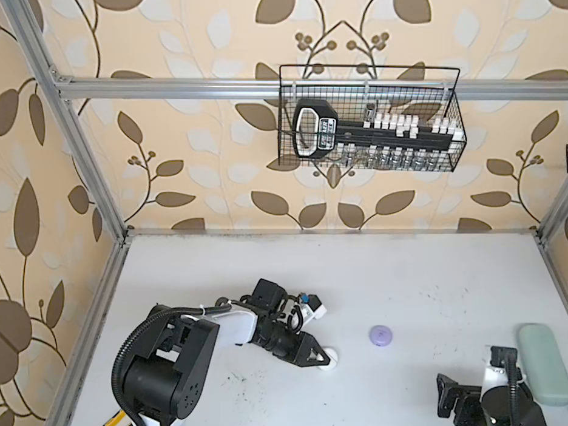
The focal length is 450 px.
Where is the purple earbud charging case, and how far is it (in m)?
(380, 335), 1.000 m
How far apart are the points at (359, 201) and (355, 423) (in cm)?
57.7
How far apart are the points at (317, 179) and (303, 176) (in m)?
0.035
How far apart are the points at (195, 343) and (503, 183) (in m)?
0.915
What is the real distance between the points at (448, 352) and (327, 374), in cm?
27.8
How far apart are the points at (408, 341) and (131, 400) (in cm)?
63.4
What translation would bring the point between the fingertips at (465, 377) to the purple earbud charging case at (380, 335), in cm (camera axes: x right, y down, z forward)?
-11.5, -4.6, 20.9
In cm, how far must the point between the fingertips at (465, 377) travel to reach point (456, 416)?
11.0
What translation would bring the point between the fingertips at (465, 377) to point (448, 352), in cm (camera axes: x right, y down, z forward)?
3.5, -1.0, 20.7
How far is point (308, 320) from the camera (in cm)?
91.1
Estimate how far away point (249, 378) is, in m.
0.957
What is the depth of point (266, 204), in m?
1.197
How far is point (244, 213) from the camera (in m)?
1.222
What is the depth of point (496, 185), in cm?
113.4
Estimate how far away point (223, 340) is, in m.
0.664
